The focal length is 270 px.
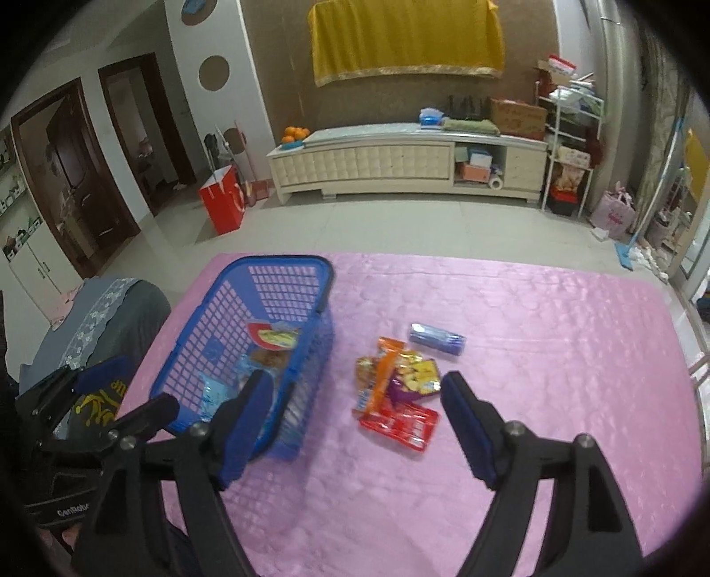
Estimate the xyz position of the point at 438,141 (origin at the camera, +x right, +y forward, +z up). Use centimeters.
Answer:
(44.6, 124.1, 87.4)

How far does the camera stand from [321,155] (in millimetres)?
1428

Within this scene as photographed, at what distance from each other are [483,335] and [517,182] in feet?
4.67

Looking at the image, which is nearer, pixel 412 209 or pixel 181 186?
pixel 412 209

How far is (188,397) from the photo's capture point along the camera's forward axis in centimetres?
28.7

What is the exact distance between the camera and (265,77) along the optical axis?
1328 millimetres

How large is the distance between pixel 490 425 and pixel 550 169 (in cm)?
169.7

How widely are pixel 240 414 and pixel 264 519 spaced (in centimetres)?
27.5

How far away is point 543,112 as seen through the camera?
957mm

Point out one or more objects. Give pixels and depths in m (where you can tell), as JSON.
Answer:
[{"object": "blue tube-shaped pack", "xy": [437, 338], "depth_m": 0.361}, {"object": "long cream cabinet", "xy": [399, 164], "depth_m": 1.397}, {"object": "pink tablecloth", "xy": [532, 355], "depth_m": 0.332}, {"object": "red packet", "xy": [399, 421], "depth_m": 0.302}, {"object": "yellow cloth", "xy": [406, 40]}, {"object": "red bag", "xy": [221, 204], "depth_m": 1.455}]

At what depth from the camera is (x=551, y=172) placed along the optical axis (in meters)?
1.13

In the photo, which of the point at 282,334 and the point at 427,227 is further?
the point at 427,227

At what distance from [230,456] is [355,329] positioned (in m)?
0.34

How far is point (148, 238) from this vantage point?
1936 mm

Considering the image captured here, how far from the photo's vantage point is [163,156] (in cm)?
265.3

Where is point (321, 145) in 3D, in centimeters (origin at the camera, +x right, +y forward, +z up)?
(-20.5, 138.3, 90.9)

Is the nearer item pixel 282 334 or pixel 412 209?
pixel 282 334

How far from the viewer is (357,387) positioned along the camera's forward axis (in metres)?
0.34
